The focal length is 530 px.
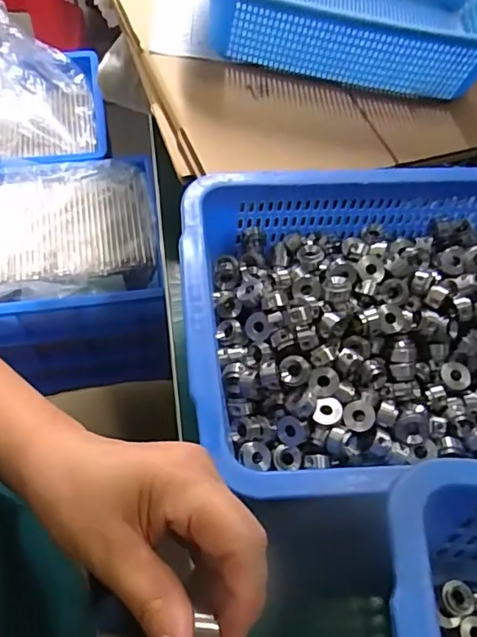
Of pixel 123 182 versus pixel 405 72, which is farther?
pixel 123 182

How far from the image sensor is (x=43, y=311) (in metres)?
0.82

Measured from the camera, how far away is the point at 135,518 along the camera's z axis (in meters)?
0.22

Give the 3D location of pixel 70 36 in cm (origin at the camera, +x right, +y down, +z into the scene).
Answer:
(-54.3, -90.1, 169.3)

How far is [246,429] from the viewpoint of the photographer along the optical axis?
1.156 ft

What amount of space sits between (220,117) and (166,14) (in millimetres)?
393

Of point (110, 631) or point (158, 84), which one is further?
point (110, 631)

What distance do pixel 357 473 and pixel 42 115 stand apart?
91.4 centimetres

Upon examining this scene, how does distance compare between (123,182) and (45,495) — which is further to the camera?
(123,182)

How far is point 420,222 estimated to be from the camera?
44.1 centimetres

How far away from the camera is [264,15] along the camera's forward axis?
1.457 ft

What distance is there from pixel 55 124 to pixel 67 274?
31.5 centimetres

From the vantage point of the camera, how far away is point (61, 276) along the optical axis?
0.84 meters

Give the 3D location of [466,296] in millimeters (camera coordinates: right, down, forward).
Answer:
(156, -15, 390)

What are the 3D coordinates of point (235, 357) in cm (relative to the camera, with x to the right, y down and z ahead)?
(-0.3, 2.8, 37.1)

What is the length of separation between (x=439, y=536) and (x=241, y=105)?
373mm

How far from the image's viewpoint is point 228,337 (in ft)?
1.25

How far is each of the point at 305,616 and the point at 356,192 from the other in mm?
303

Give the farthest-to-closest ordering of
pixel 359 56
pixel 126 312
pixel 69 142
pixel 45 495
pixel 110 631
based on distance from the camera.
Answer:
pixel 69 142
pixel 126 312
pixel 110 631
pixel 359 56
pixel 45 495

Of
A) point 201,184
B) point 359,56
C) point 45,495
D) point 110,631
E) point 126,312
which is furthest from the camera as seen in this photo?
point 126,312

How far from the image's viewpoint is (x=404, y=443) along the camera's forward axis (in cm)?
34.7

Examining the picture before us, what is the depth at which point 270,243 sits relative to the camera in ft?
1.42

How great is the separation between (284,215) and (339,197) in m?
0.04
